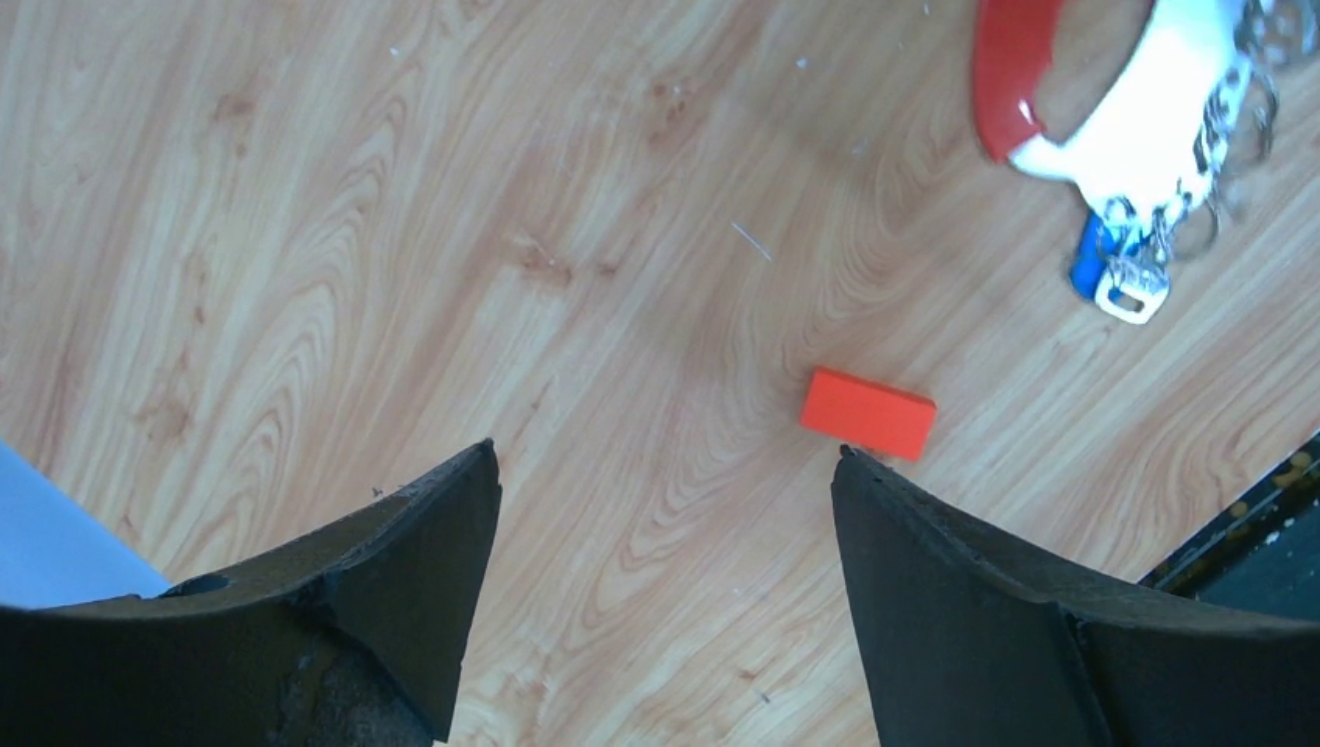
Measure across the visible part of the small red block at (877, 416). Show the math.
Real size ≈ 5.1 cm
Endpoints: (806, 395), (928, 432)
Apparent size = √((928 − 806)² + (432 − 395)²) = 127 px
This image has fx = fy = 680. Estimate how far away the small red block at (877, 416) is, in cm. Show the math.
Distance from the camera = focal length × real size ÷ apparent size = 680 × 5.1 ÷ 127 = 27.3 cm
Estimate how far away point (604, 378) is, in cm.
31.5
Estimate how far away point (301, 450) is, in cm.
37.3
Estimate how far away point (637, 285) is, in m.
0.301
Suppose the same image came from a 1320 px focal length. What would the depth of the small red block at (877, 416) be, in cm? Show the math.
Distance from the camera = focal length × real size ÷ apparent size = 1320 × 5.1 ÷ 127 = 53.0 cm
